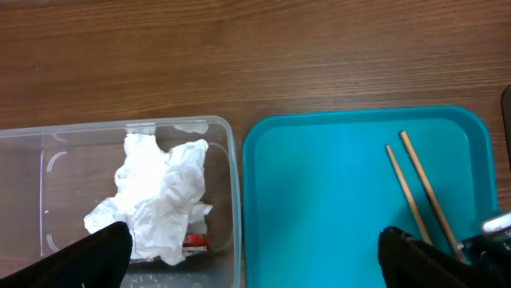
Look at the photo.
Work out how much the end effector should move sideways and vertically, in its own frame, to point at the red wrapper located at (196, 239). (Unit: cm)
left 7.2cm and down 16.8cm
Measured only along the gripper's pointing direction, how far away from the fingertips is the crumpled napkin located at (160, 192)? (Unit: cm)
approx. 19.3cm
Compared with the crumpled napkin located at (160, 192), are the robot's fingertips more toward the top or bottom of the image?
bottom
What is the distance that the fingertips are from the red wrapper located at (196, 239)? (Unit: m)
approx. 0.242m
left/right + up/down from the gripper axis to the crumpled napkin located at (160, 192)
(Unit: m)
left 0.120m and down 0.123m
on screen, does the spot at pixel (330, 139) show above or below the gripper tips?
above
